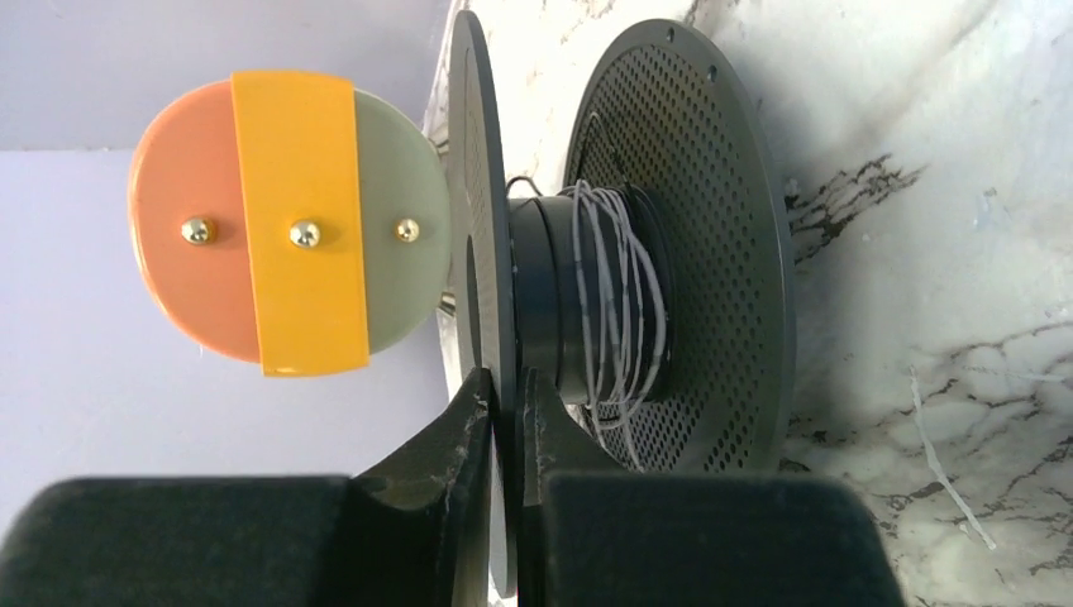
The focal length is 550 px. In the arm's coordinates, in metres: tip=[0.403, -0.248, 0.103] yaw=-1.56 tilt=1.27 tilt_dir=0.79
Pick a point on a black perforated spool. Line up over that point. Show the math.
Black perforated spool: pixel (664, 94)
Spot straight below the gripper: (689, 358)
Error right in the picture ≈ -0.020 m
Error up in the picture ≈ 0.086 m
Picture right, in the arm's axes = (cos(yaw), sin(yaw)) = (cos(-1.56), sin(-1.56)) = (0.011, -1.000)
Picture up, in the arm's axes = (-sin(yaw), cos(yaw)) = (1.000, 0.011)
Move = error right × picture right + error up × picture up = -0.020 × (0.011, -1.000) + 0.086 × (1.000, 0.011) = (0.086, 0.021) m
New position = tip + move = (0.403, -0.248) + (0.086, 0.021) = (0.489, -0.227) m
Distance to move = √(0.086² + 0.021²) = 0.089 m
Lined up before the move (within 0.02 m)? 0.089 ≥ 0.02, so no
